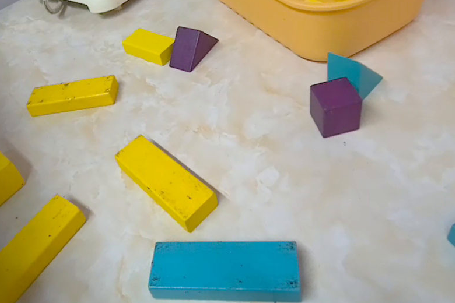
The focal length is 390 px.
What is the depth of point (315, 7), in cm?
32.3
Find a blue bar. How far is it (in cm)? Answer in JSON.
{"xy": [223, 270], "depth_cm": 23.8}
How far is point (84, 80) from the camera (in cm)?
44.0
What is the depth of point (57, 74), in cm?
46.0
